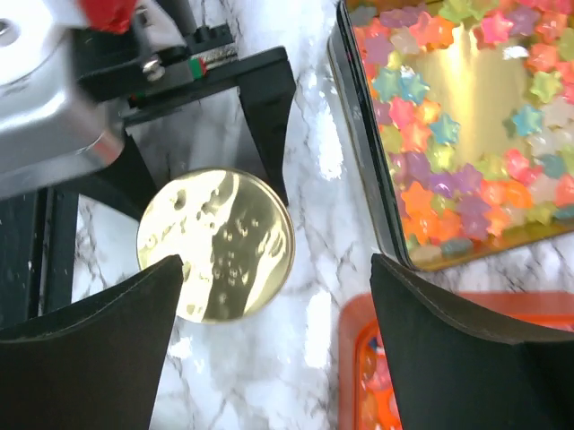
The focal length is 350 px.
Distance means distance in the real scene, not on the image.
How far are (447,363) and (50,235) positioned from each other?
272mm

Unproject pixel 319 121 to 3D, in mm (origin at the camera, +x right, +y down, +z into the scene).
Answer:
(21, -68, 249)

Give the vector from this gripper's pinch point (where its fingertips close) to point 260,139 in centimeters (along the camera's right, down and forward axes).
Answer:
(-0.8, -5.9, 2.8)

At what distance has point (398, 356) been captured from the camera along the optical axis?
11.1cm

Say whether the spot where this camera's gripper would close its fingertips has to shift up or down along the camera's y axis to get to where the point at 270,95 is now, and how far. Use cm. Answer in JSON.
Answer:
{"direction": "up", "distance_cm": 6.8}

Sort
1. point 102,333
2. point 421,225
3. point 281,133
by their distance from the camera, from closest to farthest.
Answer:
point 102,333 → point 281,133 → point 421,225

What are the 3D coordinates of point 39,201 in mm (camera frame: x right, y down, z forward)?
(-179, -11, 249)

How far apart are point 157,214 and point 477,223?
0.204m

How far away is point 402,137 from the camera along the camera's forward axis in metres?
0.239

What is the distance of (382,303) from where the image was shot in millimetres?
129

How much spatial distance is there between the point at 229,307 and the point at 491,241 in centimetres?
17.5

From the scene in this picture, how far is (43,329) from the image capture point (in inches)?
3.02

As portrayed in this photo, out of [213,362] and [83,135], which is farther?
[213,362]

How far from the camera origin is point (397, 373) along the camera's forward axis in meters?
0.113

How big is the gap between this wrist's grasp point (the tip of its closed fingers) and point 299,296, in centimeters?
11.1

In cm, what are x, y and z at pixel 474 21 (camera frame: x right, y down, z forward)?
(12.7, -13.5, 23.9)

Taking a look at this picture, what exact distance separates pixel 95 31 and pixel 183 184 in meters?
0.104

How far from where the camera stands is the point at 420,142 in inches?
9.44

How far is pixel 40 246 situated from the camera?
25.2cm

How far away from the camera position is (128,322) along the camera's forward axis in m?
0.100

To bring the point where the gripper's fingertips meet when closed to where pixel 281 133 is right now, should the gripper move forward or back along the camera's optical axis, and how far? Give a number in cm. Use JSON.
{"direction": "forward", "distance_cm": 3.0}

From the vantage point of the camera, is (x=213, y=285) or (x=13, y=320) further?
(x=13, y=320)

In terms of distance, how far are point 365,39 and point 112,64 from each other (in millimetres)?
194

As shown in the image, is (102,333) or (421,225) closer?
(102,333)

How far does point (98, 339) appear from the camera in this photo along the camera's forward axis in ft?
0.277

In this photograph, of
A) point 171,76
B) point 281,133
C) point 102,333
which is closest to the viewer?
point 102,333

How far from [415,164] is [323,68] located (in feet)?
0.306
